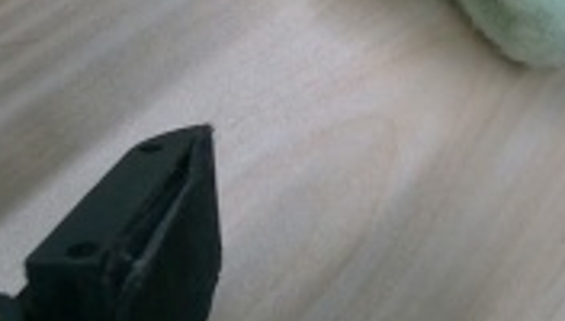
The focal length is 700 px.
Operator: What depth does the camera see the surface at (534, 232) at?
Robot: Roughly 5.2 in.
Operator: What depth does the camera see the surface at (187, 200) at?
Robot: Roughly 3.4 in.
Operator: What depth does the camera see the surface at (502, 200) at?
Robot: Roughly 5.3 in.
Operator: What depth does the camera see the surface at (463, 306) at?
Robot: Roughly 4.9 in.
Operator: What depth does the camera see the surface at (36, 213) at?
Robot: Roughly 4.9 in.
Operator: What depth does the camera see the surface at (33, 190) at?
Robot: Roughly 4.9 in.
